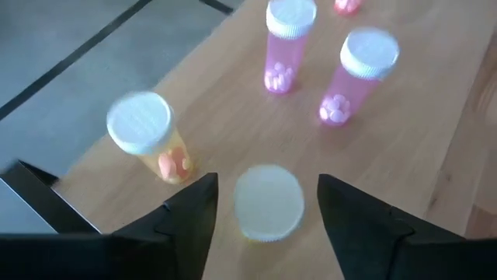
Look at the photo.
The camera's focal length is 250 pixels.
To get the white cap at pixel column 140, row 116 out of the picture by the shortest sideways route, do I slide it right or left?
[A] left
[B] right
A
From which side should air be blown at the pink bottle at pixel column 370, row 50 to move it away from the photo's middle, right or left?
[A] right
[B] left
B
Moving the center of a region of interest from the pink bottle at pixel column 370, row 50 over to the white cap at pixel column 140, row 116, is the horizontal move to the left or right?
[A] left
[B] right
A
